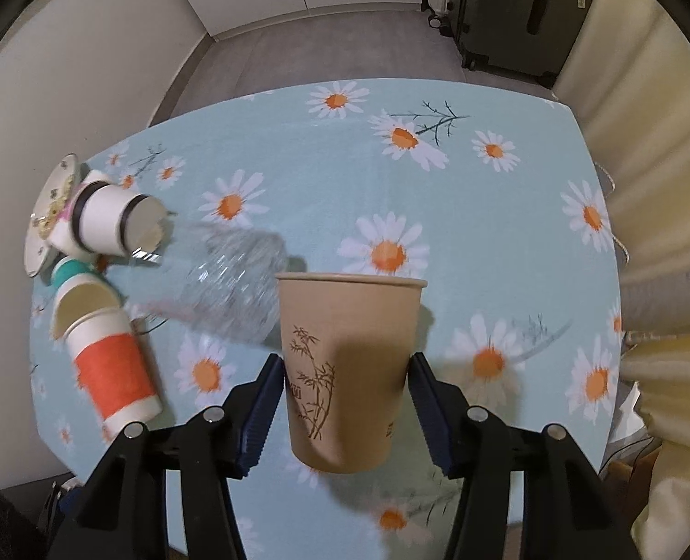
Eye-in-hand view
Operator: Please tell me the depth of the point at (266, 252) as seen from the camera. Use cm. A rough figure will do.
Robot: Looks like 15 cm.
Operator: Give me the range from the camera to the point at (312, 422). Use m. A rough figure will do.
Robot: 0.10 m.
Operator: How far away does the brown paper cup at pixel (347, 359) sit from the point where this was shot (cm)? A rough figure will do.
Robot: 10 cm or so.
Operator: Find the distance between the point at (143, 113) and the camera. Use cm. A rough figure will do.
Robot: 72 cm.
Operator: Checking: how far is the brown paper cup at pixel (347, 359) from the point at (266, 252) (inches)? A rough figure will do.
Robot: That's roughly 3 in.
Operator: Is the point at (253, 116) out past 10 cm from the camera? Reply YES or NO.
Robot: YES
